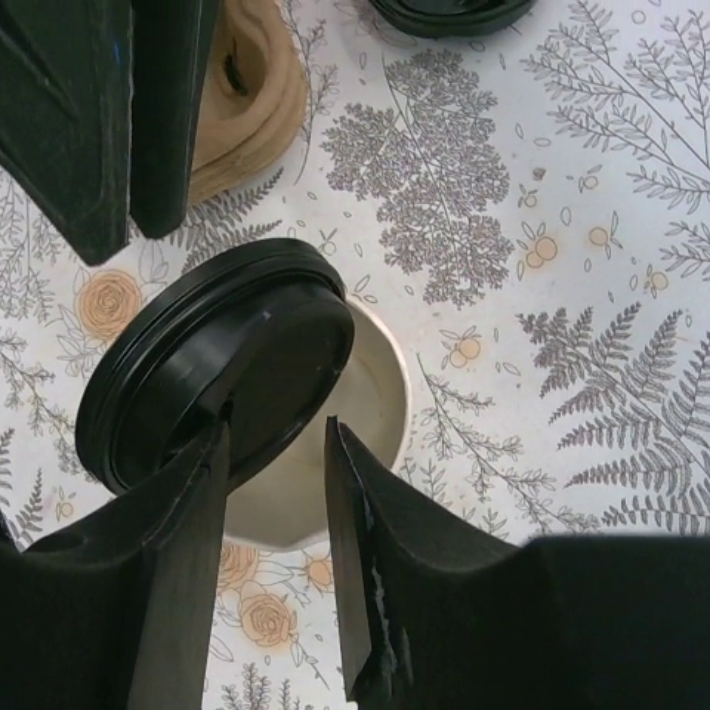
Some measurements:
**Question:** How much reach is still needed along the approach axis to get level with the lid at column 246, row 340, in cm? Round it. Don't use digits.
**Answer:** One centimetre.

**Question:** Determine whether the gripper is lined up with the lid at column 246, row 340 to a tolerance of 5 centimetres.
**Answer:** Yes.

